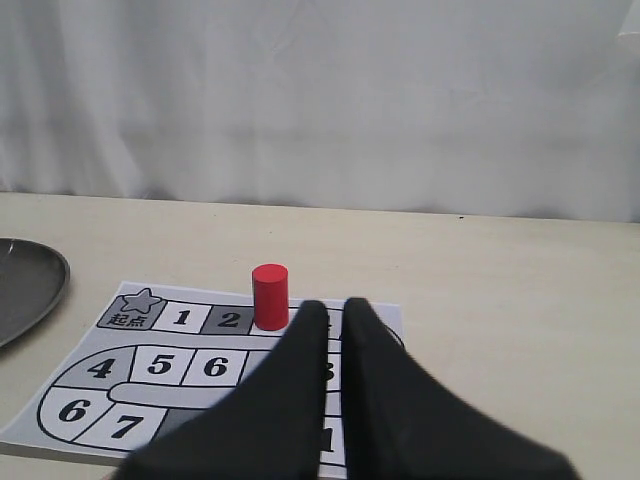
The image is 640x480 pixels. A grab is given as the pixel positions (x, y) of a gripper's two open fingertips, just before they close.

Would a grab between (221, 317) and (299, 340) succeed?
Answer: No

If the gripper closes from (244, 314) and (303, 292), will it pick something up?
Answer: Yes

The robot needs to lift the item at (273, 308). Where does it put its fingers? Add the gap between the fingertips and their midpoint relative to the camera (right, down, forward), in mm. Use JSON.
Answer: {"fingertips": [[242, 300], [298, 298]], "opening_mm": 54, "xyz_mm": [-46, 77, 474]}

